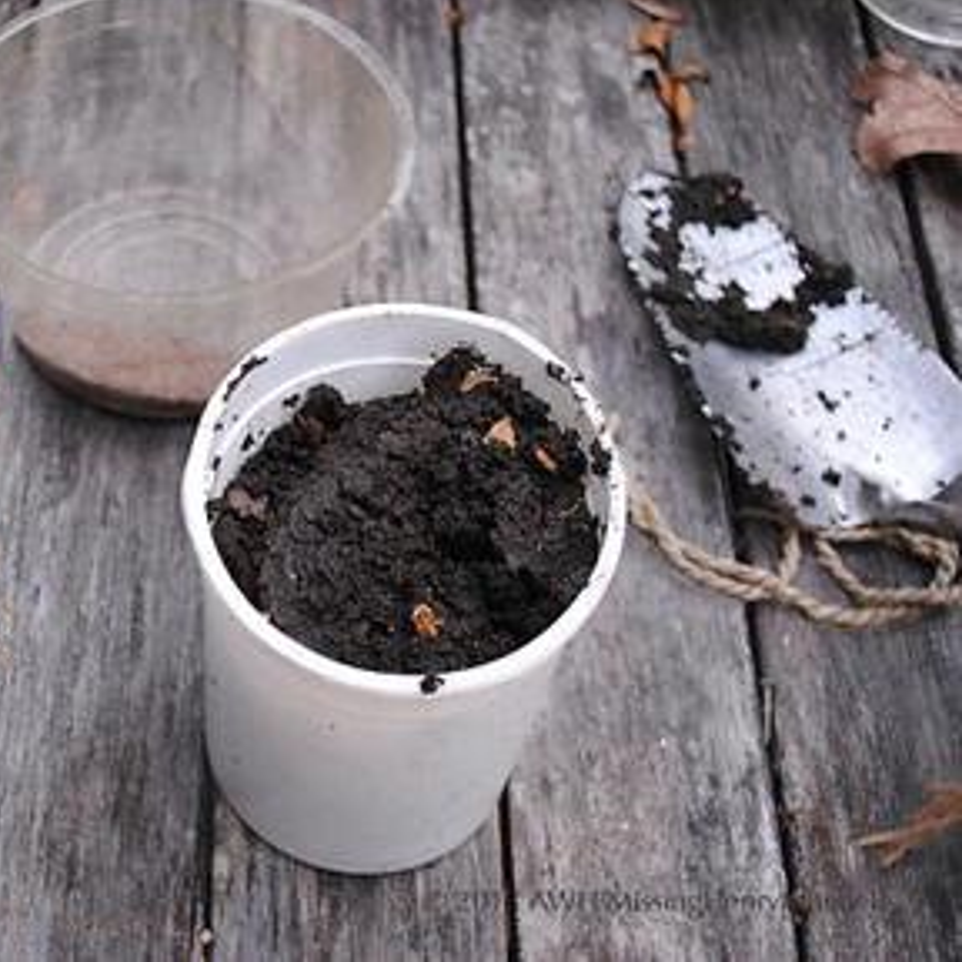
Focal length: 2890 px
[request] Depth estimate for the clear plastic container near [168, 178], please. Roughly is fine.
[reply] 735 mm
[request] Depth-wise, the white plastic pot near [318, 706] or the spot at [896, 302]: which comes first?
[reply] the white plastic pot near [318, 706]
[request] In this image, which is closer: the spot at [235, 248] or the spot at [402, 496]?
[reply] the spot at [402, 496]
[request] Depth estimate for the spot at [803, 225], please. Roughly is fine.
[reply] 734 mm
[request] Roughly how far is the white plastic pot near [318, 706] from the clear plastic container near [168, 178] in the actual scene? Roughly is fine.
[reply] 204 mm
